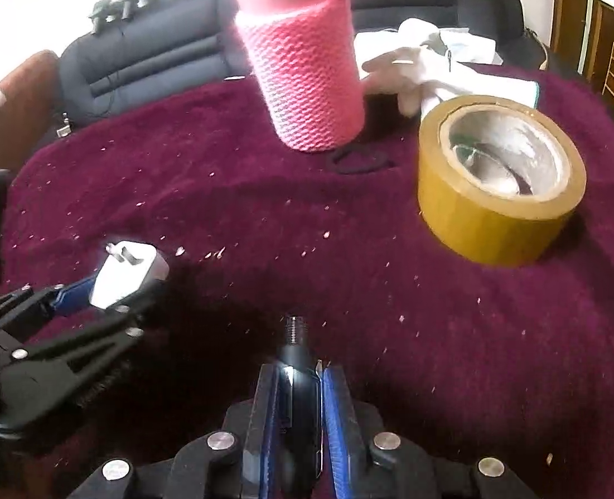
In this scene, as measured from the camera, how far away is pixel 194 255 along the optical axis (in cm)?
23.7

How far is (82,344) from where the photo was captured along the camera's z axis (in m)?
0.135

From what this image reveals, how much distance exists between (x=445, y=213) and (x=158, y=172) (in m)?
0.266

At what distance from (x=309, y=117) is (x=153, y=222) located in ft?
0.504

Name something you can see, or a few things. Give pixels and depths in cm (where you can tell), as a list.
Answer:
- small black gadget (298,403): 10.4 cm
- tape roll (498,180)

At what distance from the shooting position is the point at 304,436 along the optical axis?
0.098 meters

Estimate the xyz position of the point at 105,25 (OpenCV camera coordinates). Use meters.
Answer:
(-0.815, -0.964, 1.017)

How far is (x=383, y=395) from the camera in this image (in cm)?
15.9

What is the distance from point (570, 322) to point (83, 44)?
1.683 m

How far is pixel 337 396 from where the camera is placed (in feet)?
0.303

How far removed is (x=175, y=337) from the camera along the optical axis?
20.0 centimetres

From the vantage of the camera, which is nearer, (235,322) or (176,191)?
(235,322)

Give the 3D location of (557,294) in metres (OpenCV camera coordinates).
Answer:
(0.153, 0.023, 0.167)

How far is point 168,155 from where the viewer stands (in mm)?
329

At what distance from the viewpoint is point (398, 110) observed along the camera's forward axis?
294 mm

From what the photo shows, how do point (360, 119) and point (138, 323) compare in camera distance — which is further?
point (360, 119)

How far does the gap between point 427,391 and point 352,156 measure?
185 millimetres
